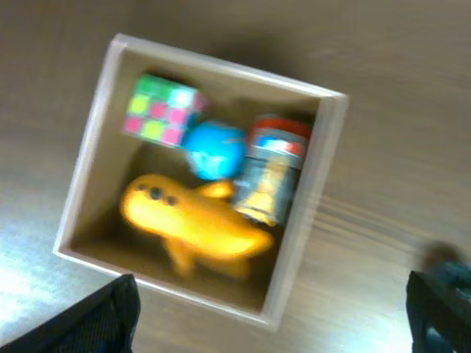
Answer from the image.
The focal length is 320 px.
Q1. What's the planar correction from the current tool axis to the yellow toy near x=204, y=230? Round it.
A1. 5 cm left, then 9 cm down.

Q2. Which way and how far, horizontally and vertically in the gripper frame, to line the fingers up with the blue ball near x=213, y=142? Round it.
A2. 5 cm left, then 2 cm down.

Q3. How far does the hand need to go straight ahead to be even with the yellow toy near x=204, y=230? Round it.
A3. 17 cm.

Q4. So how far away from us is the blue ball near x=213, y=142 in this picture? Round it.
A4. 29 cm.

